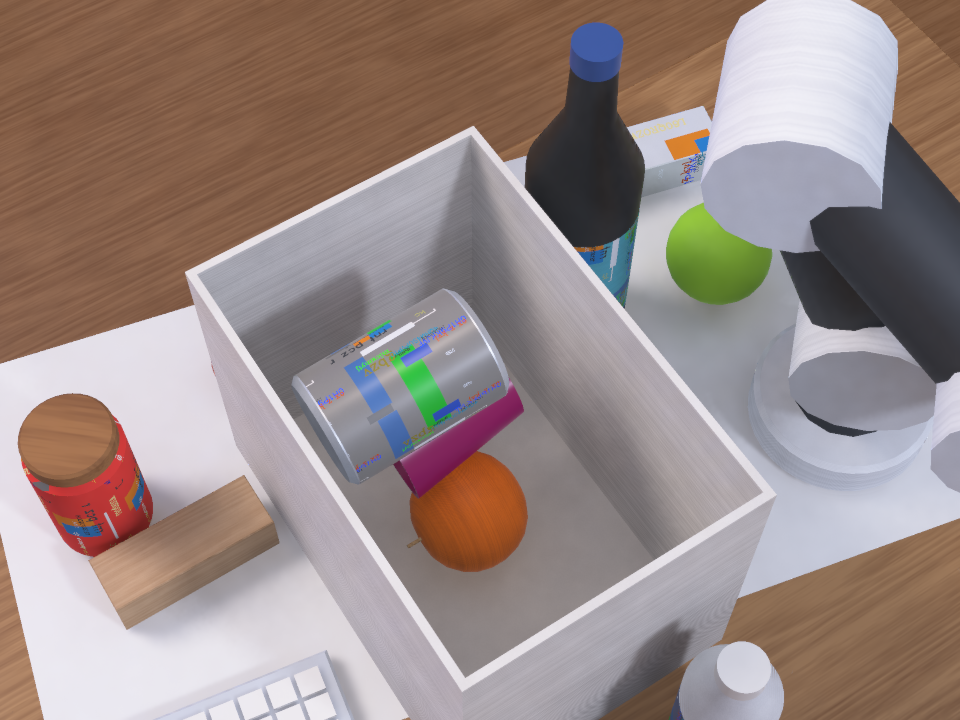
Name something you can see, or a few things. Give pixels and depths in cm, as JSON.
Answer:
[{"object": "jar", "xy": [84, 472], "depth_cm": 94.7}, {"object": "bottle", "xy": [730, 686], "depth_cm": 85.2}]

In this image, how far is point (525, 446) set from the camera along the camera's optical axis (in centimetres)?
108.7

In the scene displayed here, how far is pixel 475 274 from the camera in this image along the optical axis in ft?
3.54

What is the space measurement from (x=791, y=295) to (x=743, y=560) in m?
0.32

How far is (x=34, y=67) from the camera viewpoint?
6.928 feet

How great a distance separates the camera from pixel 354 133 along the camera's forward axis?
2.05 metres

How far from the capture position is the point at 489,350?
886mm

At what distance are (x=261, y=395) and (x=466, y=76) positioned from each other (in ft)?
4.26

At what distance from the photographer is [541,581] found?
1.03 metres

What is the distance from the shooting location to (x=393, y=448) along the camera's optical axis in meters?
0.89

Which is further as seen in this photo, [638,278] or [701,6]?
[701,6]

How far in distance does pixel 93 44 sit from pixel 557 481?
4.325 feet

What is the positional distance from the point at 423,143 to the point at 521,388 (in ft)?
3.25

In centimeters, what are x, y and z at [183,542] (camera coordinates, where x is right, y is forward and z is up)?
(-19.4, 101.4, -12.0)

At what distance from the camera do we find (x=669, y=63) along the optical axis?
6.939 ft

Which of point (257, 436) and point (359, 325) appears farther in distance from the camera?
point (359, 325)

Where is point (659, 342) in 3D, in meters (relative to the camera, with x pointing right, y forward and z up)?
(0.132, 1.133, 0.013)

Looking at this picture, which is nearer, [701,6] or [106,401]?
[106,401]
